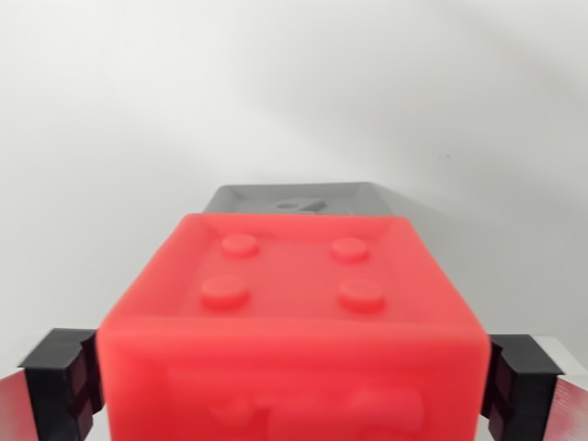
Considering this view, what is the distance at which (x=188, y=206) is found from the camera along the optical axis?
0.165 metres

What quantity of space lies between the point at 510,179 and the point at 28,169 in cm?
16.6

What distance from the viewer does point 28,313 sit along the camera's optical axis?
17.7 centimetres

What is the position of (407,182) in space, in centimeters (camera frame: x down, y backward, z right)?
(-1.4, -16.3, 3.7)

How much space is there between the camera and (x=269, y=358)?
0.065 m

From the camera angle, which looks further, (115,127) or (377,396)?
(115,127)

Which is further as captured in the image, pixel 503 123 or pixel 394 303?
pixel 503 123

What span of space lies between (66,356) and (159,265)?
0.029m

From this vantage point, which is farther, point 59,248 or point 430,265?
point 59,248

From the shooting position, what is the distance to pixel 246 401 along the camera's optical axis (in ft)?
0.222

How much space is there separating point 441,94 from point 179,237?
10.4cm

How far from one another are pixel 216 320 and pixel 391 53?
4.56 inches

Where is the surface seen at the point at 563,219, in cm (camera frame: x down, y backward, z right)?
(-0.1, -16.7, 9.3)

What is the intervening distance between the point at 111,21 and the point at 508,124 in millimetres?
133

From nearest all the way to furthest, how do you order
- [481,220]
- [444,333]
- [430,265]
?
[444,333] < [430,265] < [481,220]

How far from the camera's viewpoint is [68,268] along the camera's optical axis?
171 mm

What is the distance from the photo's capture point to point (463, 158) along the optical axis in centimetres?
16.1

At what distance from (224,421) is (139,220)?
0.368 feet

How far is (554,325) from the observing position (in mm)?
179

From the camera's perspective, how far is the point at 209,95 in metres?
0.154

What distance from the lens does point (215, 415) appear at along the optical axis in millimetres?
68

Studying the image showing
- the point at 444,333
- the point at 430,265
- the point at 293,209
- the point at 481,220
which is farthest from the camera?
the point at 481,220

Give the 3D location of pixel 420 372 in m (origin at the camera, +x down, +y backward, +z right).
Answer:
(0.021, -0.066, 0.017)
